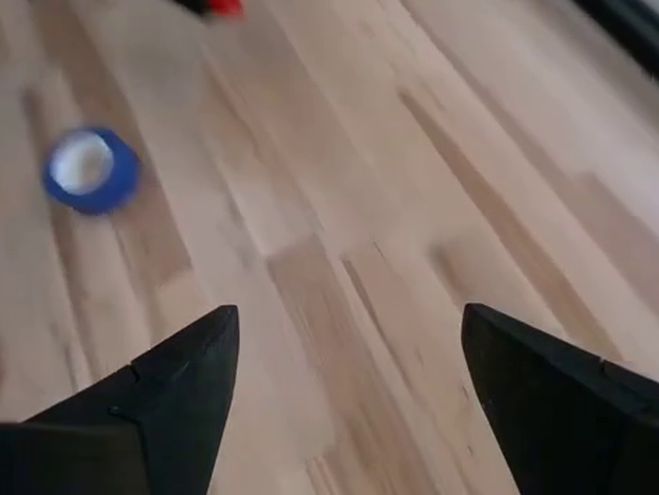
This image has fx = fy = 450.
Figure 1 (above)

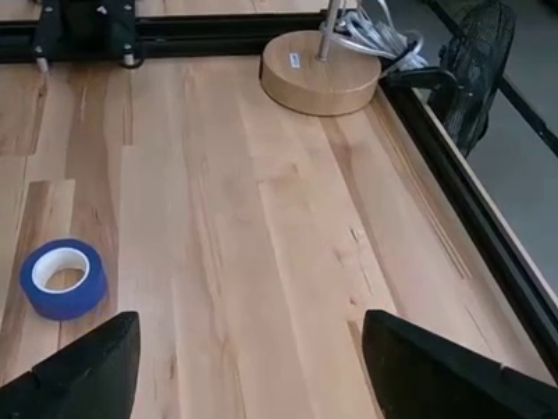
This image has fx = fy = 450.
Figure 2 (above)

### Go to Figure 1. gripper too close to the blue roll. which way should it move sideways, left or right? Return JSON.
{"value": "right"}

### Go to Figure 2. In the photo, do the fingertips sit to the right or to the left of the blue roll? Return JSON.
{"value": "right"}

